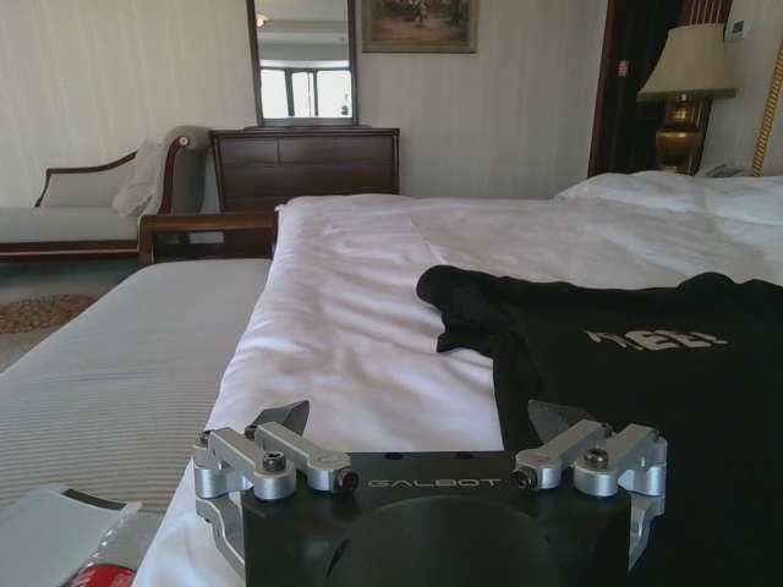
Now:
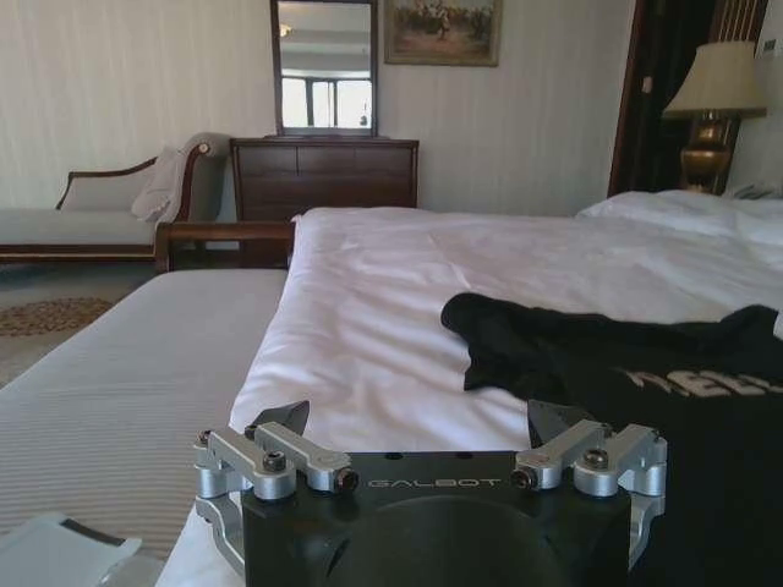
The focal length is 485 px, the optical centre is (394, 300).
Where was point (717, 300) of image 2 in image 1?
[678, 269]
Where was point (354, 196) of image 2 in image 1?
[336, 185]
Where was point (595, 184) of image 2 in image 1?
[574, 167]
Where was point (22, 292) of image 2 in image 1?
[5, 291]
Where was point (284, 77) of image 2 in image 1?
[263, 68]
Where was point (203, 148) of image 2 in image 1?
[183, 141]
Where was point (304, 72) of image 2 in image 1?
[282, 63]
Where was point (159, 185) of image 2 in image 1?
[140, 179]
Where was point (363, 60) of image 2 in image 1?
[342, 49]
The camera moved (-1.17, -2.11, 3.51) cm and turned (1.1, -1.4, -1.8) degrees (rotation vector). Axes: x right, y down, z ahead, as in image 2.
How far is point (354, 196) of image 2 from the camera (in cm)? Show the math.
In image 1: (336, 185)
Lens distortion: small
Corrected for the turn = (336, 185) rotated by (-1.1, 1.4, 1.8) degrees = (352, 194)
Shift in x = 352 − 354 = -2 px, too small to triangulate
Estimated depth ≈ 307.2 cm
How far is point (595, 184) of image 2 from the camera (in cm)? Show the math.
In image 1: (574, 167)
Lens distortion: small
Corrected for the turn = (574, 167) rotated by (-1.1, 1.4, 1.8) degrees = (591, 182)
Shift in x = 591 − 595 = -4 px, too small to triangulate
Estimated depth ≈ 368.6 cm
